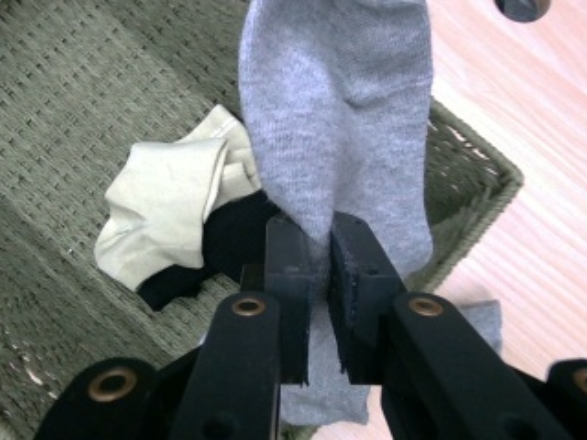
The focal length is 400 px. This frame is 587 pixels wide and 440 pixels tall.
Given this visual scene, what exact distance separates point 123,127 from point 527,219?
329mm

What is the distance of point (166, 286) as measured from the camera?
0.892ft

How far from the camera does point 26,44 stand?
316mm

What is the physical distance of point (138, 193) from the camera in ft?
0.91

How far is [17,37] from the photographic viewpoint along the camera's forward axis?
316 mm

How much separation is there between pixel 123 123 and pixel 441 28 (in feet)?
0.89

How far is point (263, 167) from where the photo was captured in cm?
9.3

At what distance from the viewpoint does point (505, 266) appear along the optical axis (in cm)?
31.7

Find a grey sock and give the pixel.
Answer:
[340, 118]

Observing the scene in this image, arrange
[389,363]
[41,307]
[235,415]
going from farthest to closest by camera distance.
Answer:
1. [41,307]
2. [389,363]
3. [235,415]

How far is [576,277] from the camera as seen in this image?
0.32 metres

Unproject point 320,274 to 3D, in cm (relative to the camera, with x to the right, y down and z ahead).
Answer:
(0.7, 1.4, 10.6)

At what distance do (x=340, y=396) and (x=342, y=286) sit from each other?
0.06m

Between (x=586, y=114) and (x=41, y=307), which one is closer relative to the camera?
(x=41, y=307)

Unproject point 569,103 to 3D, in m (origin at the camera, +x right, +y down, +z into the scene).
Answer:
(0.227, -0.096, 0.335)

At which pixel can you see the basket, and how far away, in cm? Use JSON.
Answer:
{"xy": [0, 138], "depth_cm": 30.5}

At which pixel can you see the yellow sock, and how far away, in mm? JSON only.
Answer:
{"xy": [166, 208], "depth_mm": 272}

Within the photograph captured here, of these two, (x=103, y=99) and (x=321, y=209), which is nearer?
(x=321, y=209)

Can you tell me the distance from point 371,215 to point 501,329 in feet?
0.78

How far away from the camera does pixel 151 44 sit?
1.053 ft
